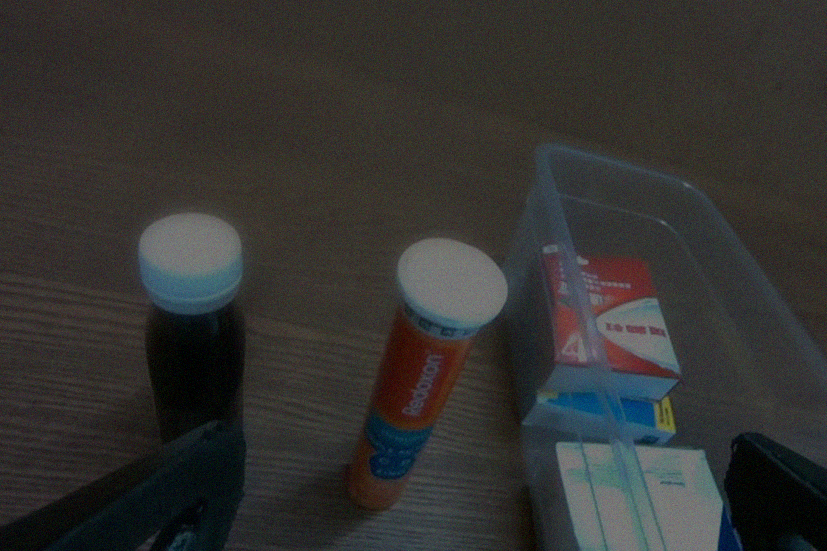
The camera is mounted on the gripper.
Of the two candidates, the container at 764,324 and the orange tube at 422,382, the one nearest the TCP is the orange tube.
